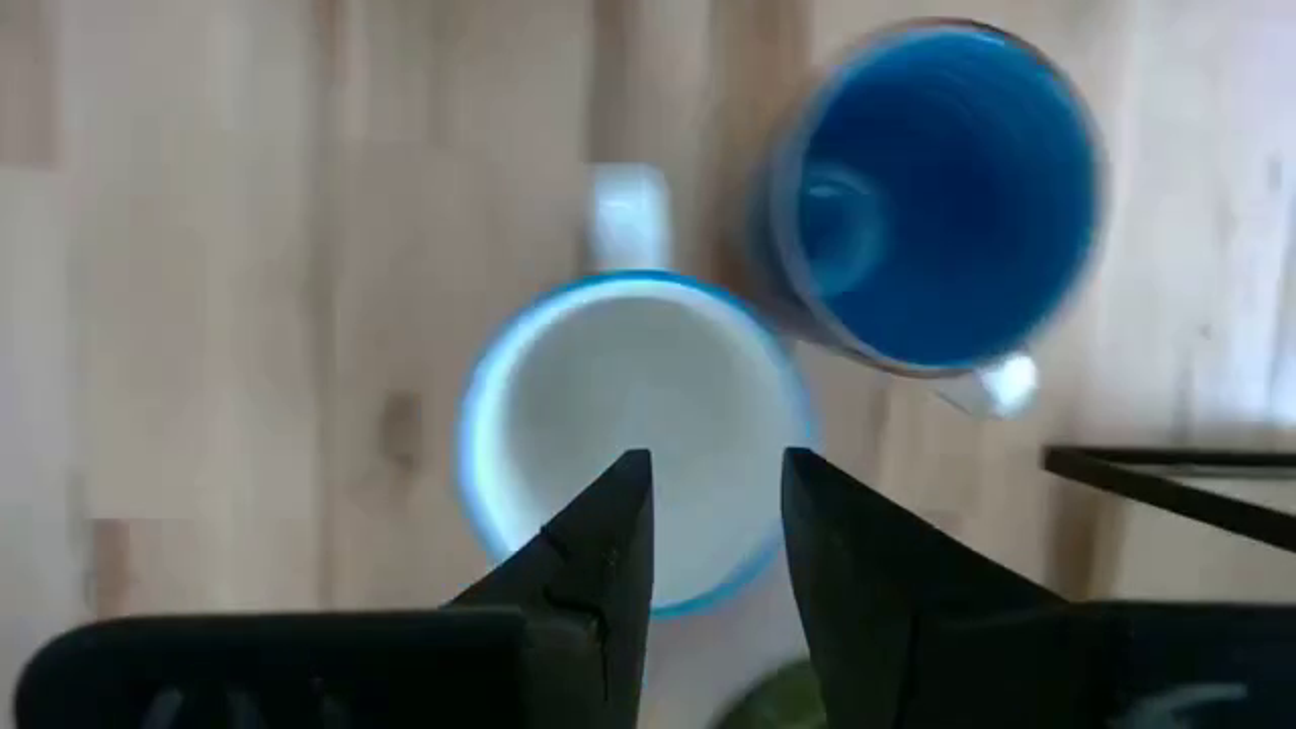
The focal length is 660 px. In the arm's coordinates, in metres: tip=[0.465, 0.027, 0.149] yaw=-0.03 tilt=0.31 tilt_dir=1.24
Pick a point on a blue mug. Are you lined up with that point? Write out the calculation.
Blue mug: at (932, 197)
Spot straight below the gripper: (676, 421)
Gap right in the picture ≈ 0.095 m
Gap up in the picture ≈ 0.070 m
Picture right, in the arm's axes = (cos(yaw), sin(yaw)) = (cos(-0.03), sin(-0.03)) = (1.000, -0.030)
Picture up, in the arm's axes = (-sin(yaw), cos(yaw)) = (0.030, 1.000)
Move = gap right * picture right + gap up * picture up = 0.095 * (1.000, -0.030) + 0.070 * (0.030, 1.000) = (0.097, 0.067) m
New position = tip + move = (0.465, 0.027) + (0.097, 0.067) = (0.562, 0.094) m
Distance to move = sqrt(0.097^2 + 0.067^2) = 0.118 m
Lined up (within 0.02 m)? 0.118 >= 0.02, so no
